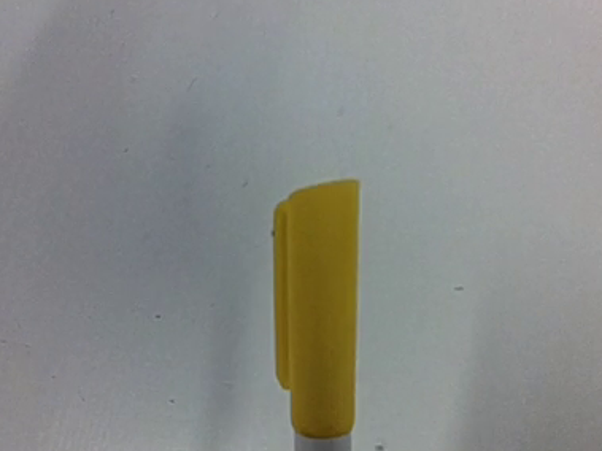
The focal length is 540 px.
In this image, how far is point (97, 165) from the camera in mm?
205

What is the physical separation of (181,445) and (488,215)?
0.174m

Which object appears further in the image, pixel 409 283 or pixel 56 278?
pixel 409 283

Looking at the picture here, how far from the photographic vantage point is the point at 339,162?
0.769 ft

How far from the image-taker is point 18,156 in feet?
0.644

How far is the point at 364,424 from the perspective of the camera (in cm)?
21.7

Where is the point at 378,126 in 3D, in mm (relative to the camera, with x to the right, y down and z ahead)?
(35, -45, 243)

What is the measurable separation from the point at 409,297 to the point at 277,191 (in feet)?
0.242

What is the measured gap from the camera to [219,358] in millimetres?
206

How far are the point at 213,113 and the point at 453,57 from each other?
0.128 m

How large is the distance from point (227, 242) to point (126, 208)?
0.140ft

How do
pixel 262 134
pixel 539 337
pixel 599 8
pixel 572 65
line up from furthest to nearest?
pixel 599 8
pixel 572 65
pixel 539 337
pixel 262 134

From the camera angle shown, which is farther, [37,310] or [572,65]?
[572,65]

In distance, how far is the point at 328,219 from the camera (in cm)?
8.3

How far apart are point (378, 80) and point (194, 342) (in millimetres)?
145

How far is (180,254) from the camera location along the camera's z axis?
209 mm

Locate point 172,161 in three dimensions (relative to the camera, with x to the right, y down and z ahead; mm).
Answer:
(-52, -26, 214)

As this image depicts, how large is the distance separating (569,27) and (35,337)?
0.335 m

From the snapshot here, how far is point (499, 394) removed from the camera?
0.237 meters

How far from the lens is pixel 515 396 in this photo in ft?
0.784

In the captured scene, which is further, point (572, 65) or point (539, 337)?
point (572, 65)

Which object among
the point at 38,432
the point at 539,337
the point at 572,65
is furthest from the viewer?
the point at 572,65

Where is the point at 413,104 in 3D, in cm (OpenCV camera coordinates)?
(5.4, -5.8, 25.1)
